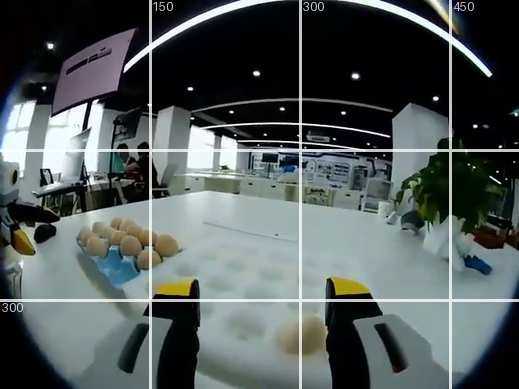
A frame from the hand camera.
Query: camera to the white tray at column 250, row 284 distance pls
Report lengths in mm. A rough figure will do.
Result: 199 mm
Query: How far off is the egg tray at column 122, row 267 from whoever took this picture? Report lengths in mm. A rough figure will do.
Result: 172 mm
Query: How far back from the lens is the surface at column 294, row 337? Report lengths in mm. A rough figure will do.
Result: 114 mm
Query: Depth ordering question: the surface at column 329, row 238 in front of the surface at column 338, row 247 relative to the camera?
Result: no
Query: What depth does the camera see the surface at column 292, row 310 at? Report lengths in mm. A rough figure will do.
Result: 154 mm
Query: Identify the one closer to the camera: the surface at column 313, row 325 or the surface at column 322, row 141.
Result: the surface at column 313, row 325
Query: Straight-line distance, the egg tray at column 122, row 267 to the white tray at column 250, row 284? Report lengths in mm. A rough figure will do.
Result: 190 mm
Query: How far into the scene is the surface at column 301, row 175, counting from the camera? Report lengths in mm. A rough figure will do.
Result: 3086 mm
